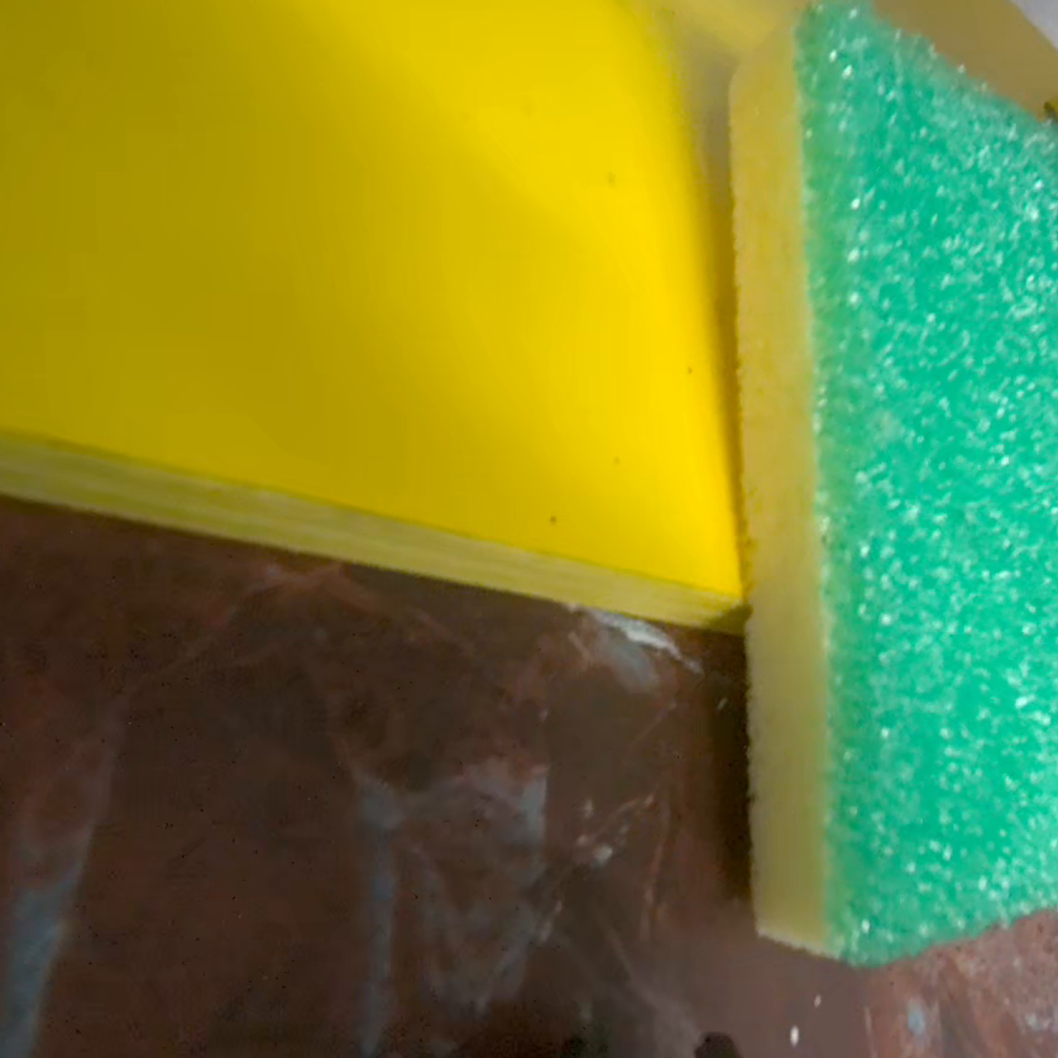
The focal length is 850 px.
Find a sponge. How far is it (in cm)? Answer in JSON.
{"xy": [1010, 571], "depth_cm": 12.2}
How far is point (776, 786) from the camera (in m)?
0.111
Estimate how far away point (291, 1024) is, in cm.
8.3
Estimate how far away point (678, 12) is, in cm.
14.8
